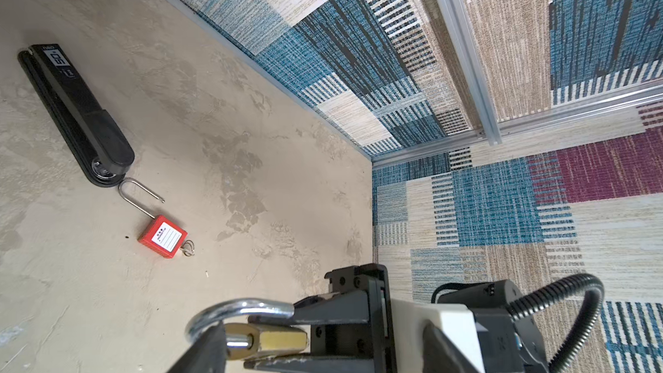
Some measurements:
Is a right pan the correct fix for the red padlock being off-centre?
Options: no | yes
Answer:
no
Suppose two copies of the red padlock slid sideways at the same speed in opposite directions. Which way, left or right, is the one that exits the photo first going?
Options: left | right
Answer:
left
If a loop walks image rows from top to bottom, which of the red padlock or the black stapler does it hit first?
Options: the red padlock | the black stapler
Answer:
the black stapler
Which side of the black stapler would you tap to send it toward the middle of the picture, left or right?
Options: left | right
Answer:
left
